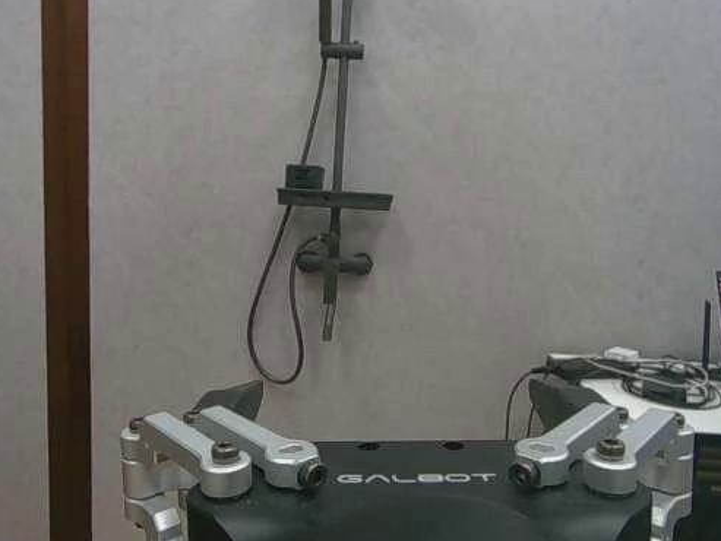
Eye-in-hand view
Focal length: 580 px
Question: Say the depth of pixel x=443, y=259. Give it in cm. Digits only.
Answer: 154.7

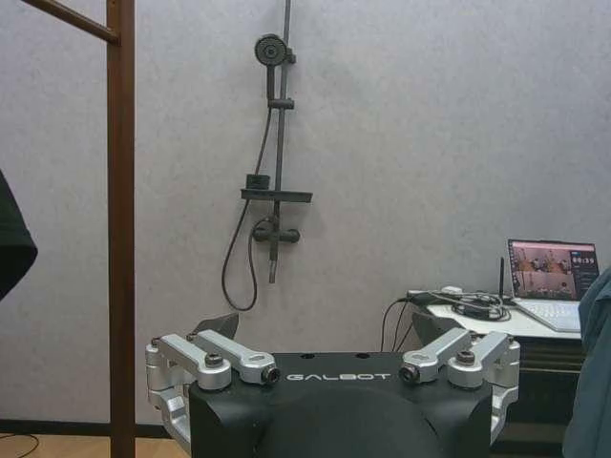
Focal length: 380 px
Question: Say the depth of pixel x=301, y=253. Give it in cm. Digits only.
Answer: 164.7

